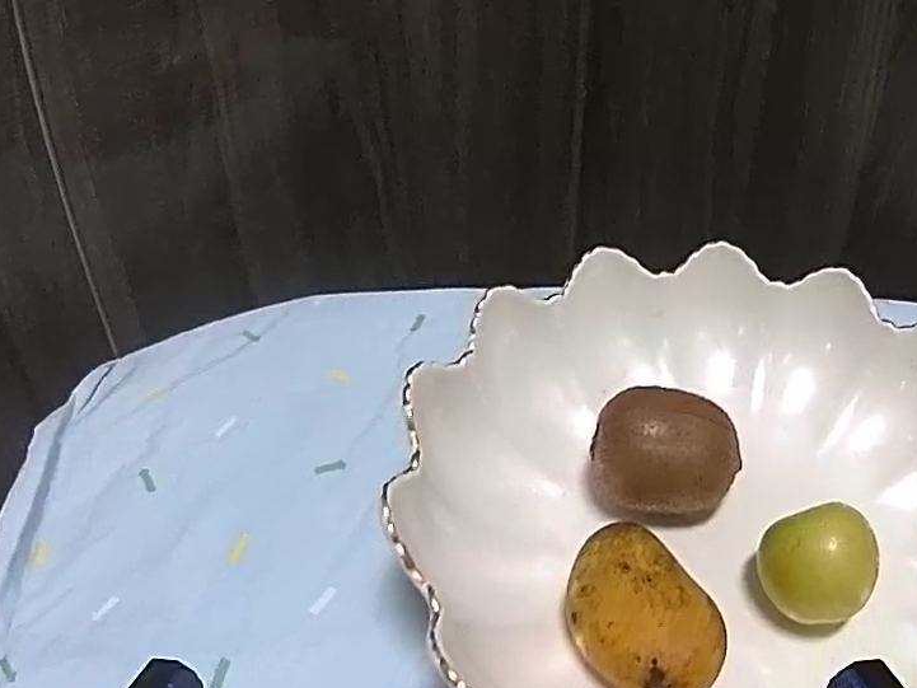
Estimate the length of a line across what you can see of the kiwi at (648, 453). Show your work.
Physical size ≈ 6.2 cm
Edges: (591, 443), (739, 471)
Apparent size = √((739 − 591)² + (471 − 443)²) = 151 px
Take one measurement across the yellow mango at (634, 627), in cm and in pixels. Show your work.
Physical size ≈ 4.9 cm
Edges: (586, 670), (691, 577)
Apparent size = √((691 − 586)² + (670 − 577)²) = 140 px
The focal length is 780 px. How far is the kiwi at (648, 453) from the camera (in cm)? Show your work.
Depth = focal length × physical size / apparent size = 780 × 6.2 / 151 = 32.0 cm
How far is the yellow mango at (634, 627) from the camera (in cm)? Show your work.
Depth = focal length × physical size / apparent size = 780 × 4.9 / 140 = 27.3 cm
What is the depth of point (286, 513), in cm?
33.4
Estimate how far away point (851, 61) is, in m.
0.441
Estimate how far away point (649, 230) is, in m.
0.666
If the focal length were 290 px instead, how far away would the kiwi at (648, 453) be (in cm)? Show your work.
Depth = focal length × physical size / apparent size = 290 × 6.2 / 151 = 11.9 cm
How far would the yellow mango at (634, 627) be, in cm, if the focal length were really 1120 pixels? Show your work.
Depth = focal length × physical size / apparent size = 1120 × 4.9 / 140 = 39.2 cm
